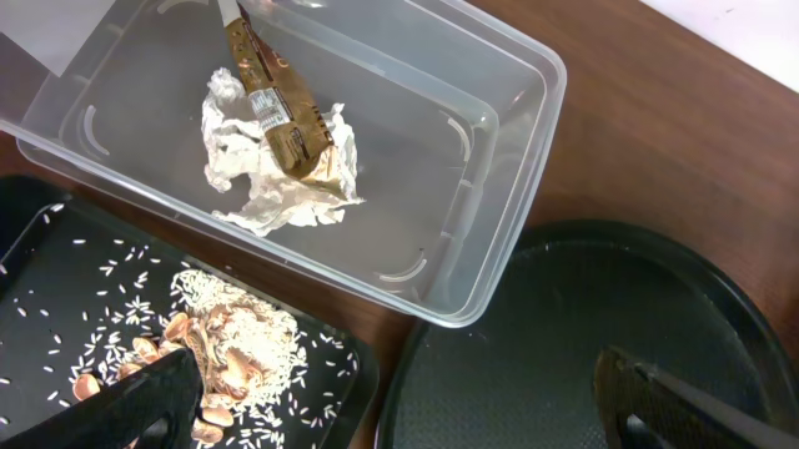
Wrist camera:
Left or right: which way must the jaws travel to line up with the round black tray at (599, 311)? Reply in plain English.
Aligning the TCP with the round black tray at (599, 311) requires a shift to the right.

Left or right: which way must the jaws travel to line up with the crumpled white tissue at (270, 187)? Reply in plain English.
Aligning the TCP with the crumpled white tissue at (270, 187) requires a shift to the left.

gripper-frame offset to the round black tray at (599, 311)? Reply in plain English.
The TCP reaches the round black tray at (599, 311) after a tool-frame translation of 16.9 cm right, 14.3 cm down and 20.4 cm forward.

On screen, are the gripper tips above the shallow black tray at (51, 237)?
No.

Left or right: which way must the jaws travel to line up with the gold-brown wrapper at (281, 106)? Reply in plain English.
Aligning the TCP with the gold-brown wrapper at (281, 106) requires a shift to the left.

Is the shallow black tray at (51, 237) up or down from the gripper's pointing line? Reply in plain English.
To aim directly at the shallow black tray at (51, 237), the end effector must shift, in its own frame, down.

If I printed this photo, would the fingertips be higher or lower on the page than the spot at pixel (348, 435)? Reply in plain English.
The fingertips are higher in the photo.

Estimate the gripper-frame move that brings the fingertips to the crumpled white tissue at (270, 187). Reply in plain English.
In the end effector's own frame, reaching the crumpled white tissue at (270, 187) takes a move of 8.5 cm left, 2.3 cm down and 17.9 cm forward.

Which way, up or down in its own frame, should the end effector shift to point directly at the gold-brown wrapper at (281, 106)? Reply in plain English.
To aim directly at the gold-brown wrapper at (281, 106), the end effector must shift, in its own frame, up.

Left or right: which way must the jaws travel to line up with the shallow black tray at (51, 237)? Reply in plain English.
Aligning the TCP with the shallow black tray at (51, 237) requires a shift to the left.

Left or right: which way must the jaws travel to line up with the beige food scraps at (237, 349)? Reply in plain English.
Aligning the TCP with the beige food scraps at (237, 349) requires a shift to the left.

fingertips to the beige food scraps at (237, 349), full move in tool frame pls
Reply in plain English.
The hand-frame displacement from the fingertips to the beige food scraps at (237, 349) is 11.1 cm left, 12.6 cm down and 14.0 cm forward.

